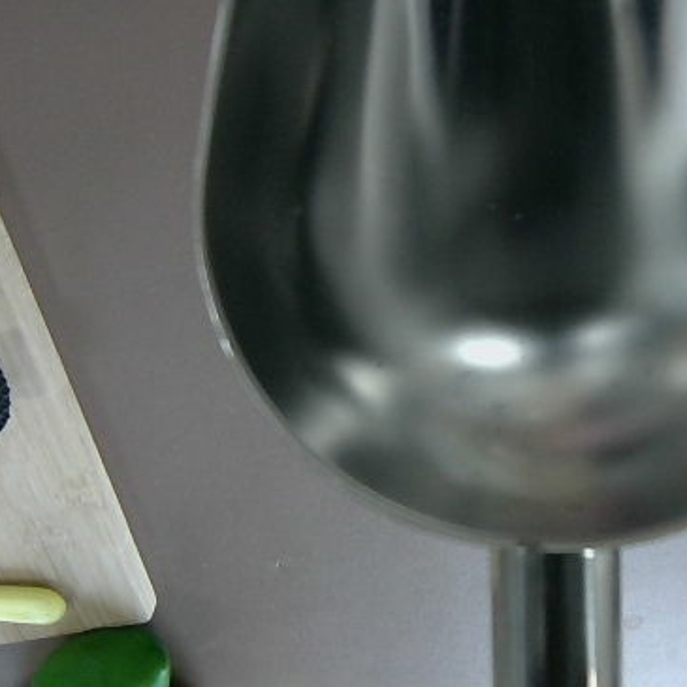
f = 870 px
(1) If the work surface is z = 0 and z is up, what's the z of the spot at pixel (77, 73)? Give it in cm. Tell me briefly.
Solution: Its height is 0.0 centimetres.
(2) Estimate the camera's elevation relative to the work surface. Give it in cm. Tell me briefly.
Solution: The camera is at 33.9 centimetres.
